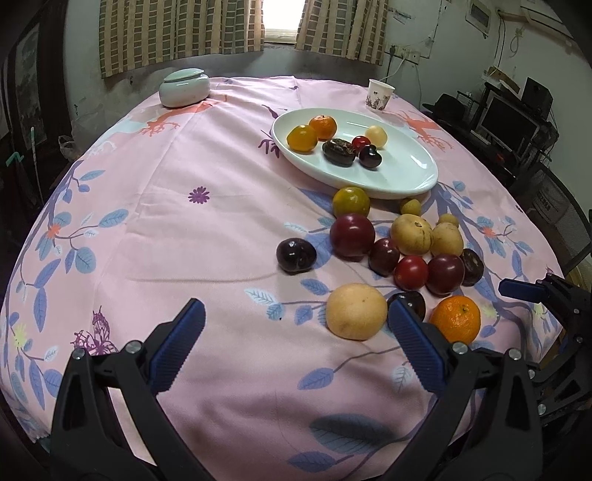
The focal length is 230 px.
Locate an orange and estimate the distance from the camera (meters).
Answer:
(455, 319), 0.132 meters

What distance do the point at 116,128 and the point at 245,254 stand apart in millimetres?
458

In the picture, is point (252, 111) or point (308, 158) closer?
point (308, 158)

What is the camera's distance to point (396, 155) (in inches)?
13.58

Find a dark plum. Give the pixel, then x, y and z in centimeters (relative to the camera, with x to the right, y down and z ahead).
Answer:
(296, 255), at (0.0, 1.6, 17.6)

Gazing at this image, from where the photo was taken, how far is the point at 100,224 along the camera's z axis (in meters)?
0.190

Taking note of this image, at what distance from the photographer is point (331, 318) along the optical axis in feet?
0.491

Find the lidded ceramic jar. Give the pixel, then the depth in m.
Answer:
(184,88), 0.415 m

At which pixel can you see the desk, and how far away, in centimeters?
(167,178), 25.3 centimeters

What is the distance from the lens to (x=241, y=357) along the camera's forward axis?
0.134 meters

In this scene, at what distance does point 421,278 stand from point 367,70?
1.325 meters

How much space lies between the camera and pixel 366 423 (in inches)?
3.84

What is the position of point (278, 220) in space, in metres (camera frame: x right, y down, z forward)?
(-0.017, -0.014, 0.225)

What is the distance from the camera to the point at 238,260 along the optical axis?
190mm

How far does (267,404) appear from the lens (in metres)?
0.109

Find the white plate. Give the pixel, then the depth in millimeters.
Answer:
(411, 174), 309 millimeters

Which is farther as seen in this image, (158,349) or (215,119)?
(215,119)

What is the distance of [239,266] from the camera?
18.6 cm

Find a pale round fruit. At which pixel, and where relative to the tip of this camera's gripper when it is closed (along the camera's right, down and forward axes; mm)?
(356,312), offset (41, 17, 12)

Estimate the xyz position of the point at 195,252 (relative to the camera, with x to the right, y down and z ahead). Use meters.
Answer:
(-0.090, 0.016, 0.189)

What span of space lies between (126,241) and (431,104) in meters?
1.718

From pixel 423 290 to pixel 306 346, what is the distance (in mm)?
122
